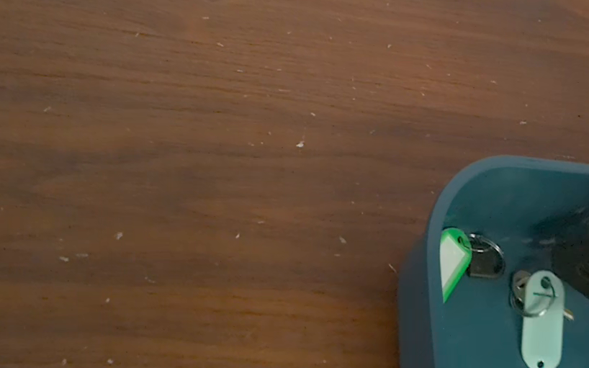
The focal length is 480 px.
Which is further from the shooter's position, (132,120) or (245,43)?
(245,43)

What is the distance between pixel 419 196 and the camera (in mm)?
267

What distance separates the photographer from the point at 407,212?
10.33 inches

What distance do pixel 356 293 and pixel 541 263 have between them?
112 millimetres

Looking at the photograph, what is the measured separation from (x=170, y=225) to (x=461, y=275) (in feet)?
0.479

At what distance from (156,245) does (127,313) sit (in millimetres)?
28

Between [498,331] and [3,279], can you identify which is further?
[498,331]

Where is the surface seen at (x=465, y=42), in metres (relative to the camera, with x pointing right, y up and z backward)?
(0.122, 0.093, -0.321)

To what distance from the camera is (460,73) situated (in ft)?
1.016

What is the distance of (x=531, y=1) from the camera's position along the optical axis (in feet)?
1.159

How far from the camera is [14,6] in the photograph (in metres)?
0.266

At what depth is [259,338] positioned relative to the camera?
0.227 m

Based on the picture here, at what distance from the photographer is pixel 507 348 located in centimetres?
23.9

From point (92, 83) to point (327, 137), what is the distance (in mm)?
116

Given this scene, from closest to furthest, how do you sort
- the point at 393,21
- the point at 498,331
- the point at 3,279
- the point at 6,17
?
1. the point at 3,279
2. the point at 498,331
3. the point at 6,17
4. the point at 393,21

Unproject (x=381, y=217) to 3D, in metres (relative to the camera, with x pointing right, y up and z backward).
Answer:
(0.048, -0.017, -0.259)

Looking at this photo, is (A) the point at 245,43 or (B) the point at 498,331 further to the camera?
(A) the point at 245,43

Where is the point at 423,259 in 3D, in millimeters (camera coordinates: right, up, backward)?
(52, -28, -187)

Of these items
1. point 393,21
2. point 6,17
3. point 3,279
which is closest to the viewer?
point 3,279

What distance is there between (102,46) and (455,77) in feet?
0.671

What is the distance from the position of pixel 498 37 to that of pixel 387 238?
0.179 metres

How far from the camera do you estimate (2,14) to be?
0.864ft

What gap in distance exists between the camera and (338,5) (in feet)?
1.016
